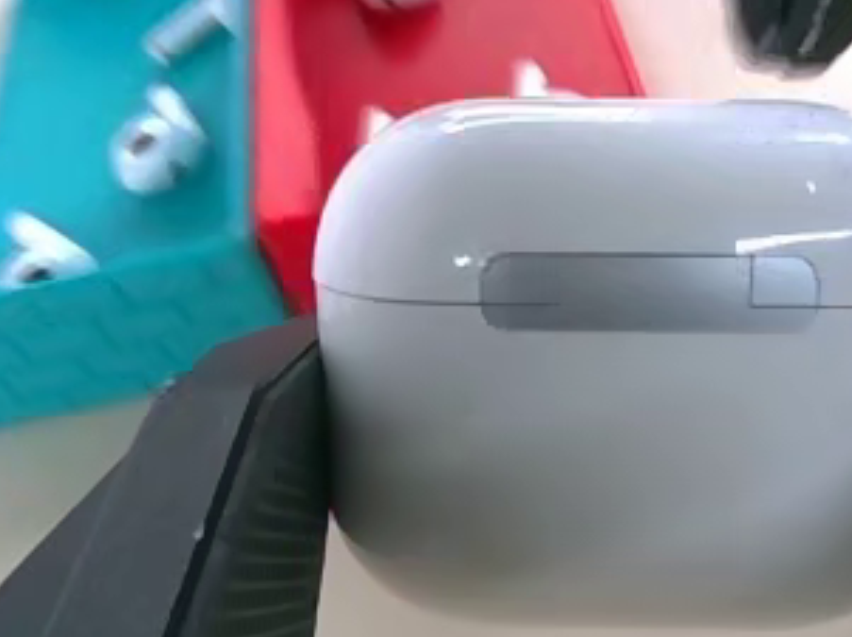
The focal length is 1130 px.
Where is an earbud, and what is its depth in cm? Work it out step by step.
Location: (162, 145)
Endpoints: (119, 181), (189, 111)
Size in the image = √((189 - 119)² + (181 - 111)²) = 99 px
Real size ≈ 2.6 cm
Depth = focal length × real size / size in the image = 1130 × 2.6 / 99 = 29.7 cm
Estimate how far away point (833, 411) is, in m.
0.087
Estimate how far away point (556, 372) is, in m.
0.087
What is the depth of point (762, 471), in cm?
8.7
